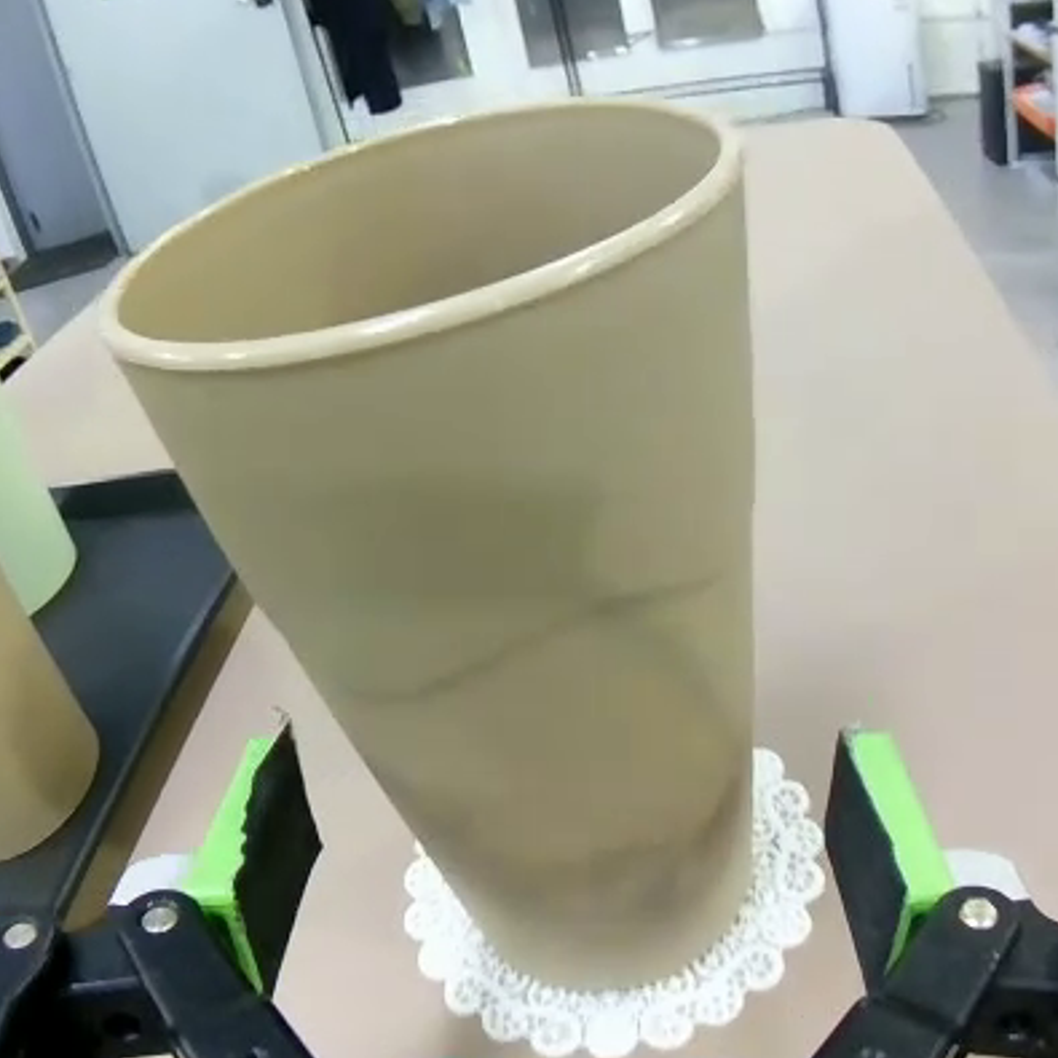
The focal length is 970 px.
To grasp the tan cup, the gripper must open about 6.8 cm.
Between the white scalloped coaster and the tan cup, the one closer to the camera is the tan cup.
